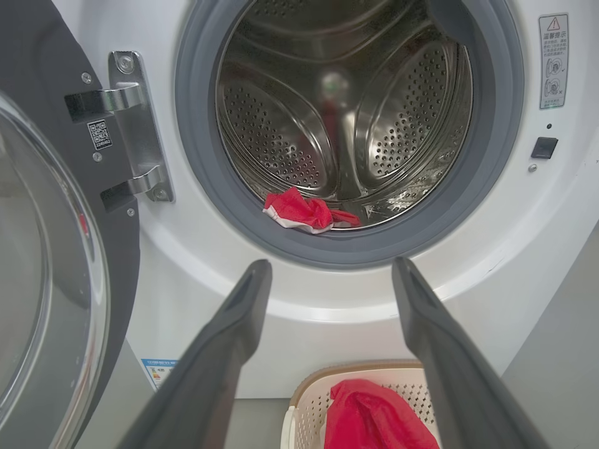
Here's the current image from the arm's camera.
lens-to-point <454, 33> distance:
26.4cm
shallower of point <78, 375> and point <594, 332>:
point <78, 375>
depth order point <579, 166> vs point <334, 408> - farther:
point <334, 408>
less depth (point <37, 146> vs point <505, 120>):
point <37, 146>
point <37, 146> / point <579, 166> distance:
45.7cm
